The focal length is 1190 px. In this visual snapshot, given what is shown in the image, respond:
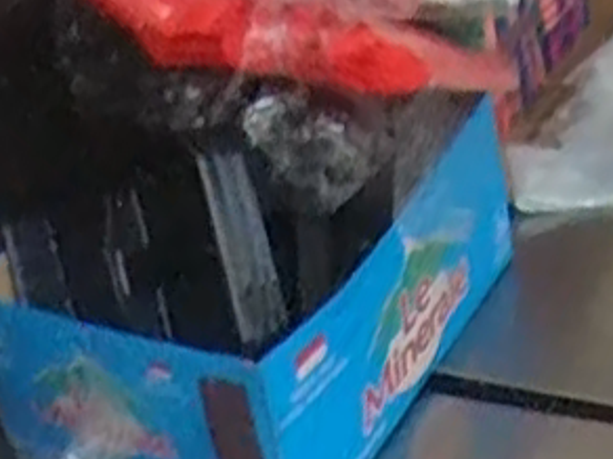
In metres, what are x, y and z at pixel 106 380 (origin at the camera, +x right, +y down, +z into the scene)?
(-0.131, 0.099, 0.824)

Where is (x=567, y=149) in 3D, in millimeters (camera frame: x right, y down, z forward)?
(274, -83, 1233)

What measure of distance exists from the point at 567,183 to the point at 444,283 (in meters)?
0.306

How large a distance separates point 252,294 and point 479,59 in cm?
34.4

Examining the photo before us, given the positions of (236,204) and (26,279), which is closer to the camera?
(236,204)

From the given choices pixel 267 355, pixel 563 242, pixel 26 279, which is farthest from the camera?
pixel 563 242

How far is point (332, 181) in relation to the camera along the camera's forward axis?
0.807m

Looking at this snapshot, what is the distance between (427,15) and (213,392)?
34.0 centimetres

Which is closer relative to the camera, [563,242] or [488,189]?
[488,189]

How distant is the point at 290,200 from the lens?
0.791 meters

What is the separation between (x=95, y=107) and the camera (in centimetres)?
85.6

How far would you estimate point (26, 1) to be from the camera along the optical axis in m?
0.837

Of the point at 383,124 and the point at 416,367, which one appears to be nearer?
the point at 383,124

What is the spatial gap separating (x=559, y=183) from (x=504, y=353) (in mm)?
227

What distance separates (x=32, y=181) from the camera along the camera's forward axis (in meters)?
0.865

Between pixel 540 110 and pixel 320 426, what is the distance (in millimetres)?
571

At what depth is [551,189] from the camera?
115.0 centimetres

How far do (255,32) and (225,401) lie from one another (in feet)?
0.772

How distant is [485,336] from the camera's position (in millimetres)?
1302

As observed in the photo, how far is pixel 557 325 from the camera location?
1.304 metres

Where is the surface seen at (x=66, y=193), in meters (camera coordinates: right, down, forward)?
(-0.167, -0.026, 0.867)

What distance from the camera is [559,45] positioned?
1351 mm

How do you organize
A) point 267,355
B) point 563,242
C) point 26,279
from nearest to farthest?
1. point 267,355
2. point 26,279
3. point 563,242
